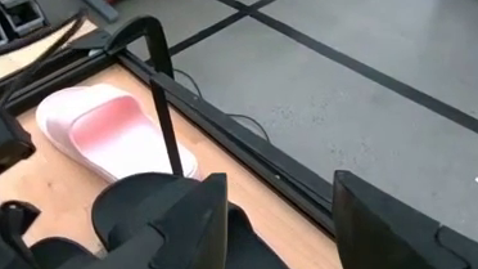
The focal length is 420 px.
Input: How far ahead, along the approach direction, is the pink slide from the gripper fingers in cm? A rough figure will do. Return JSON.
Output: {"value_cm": 36}
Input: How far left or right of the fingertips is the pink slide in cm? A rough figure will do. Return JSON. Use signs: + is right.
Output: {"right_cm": -18}
